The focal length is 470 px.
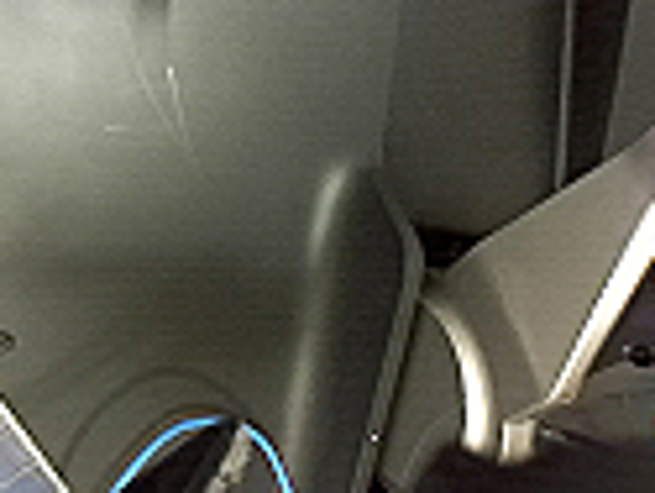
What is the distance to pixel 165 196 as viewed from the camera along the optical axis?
0.706ft

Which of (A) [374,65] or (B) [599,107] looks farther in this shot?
(B) [599,107]

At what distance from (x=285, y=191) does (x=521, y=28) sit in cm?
22.9

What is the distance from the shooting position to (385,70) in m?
0.257

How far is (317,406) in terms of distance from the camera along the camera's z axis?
0.258 metres

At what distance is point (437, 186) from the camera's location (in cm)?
33.5

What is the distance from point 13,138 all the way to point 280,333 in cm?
15.3

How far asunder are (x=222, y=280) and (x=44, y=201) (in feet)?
0.287

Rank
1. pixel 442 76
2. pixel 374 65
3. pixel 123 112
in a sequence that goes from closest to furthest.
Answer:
pixel 123 112 → pixel 374 65 → pixel 442 76

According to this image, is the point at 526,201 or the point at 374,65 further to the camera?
the point at 526,201

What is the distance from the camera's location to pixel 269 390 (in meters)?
0.254

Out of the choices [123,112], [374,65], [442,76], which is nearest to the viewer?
[123,112]

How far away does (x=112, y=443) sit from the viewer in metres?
0.215

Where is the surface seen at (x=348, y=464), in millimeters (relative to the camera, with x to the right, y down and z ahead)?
(11, 116, 249)

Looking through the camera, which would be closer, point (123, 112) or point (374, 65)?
point (123, 112)

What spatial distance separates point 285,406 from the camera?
0.848 feet

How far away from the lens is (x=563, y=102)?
1.218ft

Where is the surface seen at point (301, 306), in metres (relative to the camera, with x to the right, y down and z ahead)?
(-0.014, 0.033, 0.254)

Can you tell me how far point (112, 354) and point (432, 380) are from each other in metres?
0.152

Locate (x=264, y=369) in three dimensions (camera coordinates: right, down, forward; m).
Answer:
(-0.034, 0.067, 0.251)

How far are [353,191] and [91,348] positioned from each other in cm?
15.0

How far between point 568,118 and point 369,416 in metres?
0.276

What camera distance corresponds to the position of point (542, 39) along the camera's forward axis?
35.8 cm
